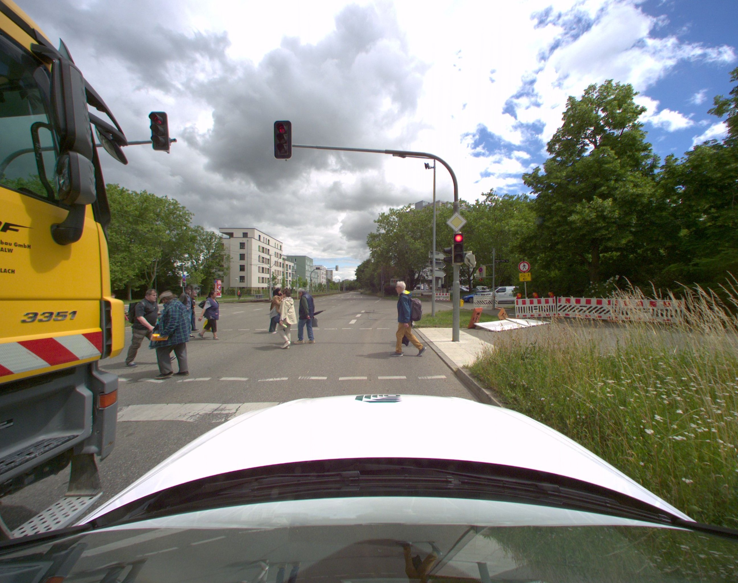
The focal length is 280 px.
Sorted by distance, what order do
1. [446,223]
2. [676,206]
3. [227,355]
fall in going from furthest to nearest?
[676,206], [446,223], [227,355]

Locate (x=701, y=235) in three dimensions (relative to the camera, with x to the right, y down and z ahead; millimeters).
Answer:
(14396, -2352, 12137)

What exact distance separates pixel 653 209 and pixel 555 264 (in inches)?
269

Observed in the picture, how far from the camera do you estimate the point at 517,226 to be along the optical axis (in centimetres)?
1914

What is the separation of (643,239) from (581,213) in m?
3.09

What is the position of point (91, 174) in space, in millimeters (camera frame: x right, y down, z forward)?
(-1386, -559, 1353)

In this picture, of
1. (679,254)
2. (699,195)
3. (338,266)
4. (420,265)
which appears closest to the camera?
(699,195)

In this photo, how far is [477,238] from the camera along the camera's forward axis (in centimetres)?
3419

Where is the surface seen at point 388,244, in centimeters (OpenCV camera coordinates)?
(223, -713, 4397)

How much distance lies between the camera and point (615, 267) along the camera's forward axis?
15.0m

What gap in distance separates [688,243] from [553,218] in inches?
200

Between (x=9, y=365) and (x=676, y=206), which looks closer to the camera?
(x=9, y=365)

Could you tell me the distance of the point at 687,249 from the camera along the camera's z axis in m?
13.4

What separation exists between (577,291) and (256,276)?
72.9 meters

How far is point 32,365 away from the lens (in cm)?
131

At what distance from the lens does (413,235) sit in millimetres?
44967

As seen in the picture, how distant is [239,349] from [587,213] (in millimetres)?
14767

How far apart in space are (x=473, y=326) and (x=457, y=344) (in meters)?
3.82

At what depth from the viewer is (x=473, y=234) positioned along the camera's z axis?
34.8m

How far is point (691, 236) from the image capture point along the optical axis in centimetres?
1166

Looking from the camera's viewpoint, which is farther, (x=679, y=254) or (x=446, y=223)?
(x=679, y=254)

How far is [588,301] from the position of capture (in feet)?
43.1

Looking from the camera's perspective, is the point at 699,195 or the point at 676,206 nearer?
the point at 699,195
